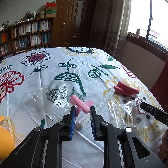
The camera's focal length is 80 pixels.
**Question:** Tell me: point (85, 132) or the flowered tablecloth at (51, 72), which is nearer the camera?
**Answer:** Point (85, 132).

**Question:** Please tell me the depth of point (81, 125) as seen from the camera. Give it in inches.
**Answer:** ~5.3 in.

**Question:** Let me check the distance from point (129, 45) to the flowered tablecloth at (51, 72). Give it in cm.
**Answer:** ~128.0 cm.

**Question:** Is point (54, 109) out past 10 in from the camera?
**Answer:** Nope.

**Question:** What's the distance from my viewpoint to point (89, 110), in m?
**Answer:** ~0.112 m.

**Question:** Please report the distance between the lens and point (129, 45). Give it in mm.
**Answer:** ~1009 mm.

